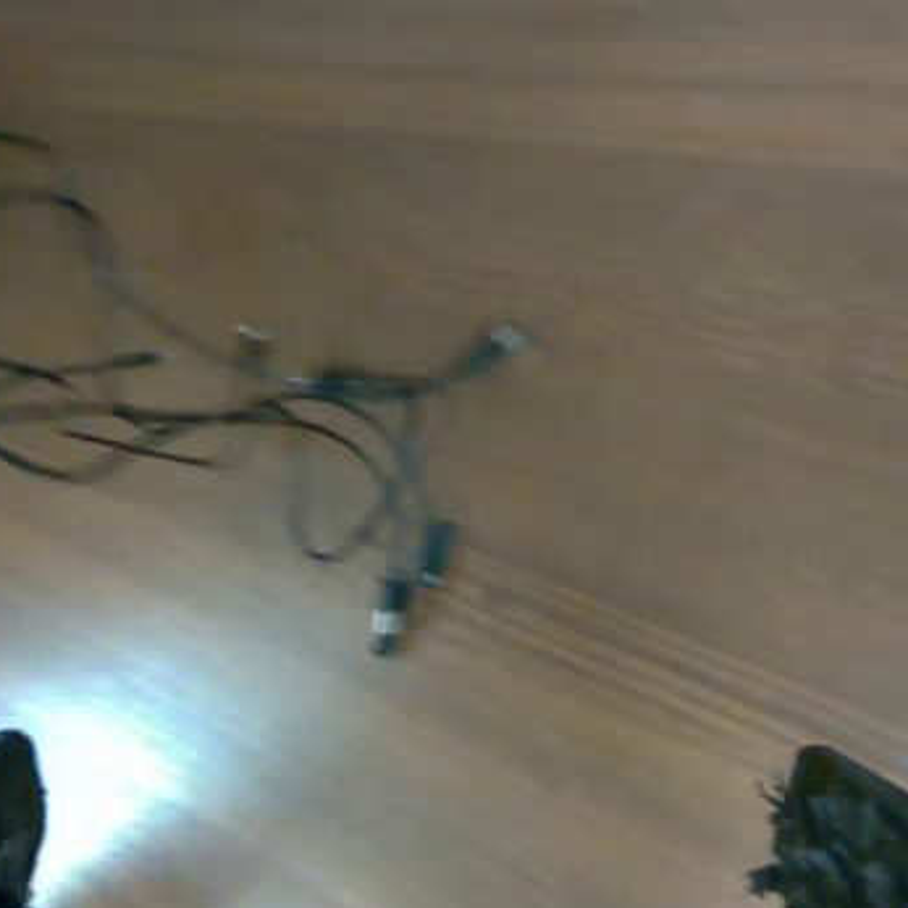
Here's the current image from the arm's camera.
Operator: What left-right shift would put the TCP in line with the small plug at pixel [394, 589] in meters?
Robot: left by 0.017m
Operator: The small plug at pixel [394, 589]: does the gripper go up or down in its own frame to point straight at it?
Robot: down
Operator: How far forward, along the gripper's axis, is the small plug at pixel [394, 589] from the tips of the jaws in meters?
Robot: 0.342m
